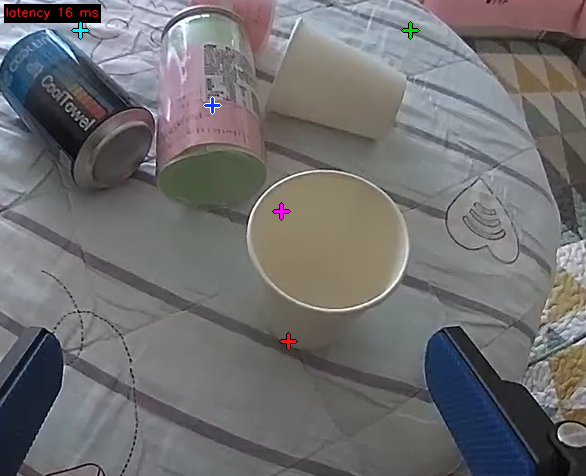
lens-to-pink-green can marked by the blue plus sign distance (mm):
285
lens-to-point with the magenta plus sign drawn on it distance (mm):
253
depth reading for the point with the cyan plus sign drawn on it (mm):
372
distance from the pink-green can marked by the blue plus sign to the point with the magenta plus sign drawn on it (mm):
84
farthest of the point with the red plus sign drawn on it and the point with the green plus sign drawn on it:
point with the green plus sign drawn on it
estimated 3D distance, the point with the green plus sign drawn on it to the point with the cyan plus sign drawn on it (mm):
309
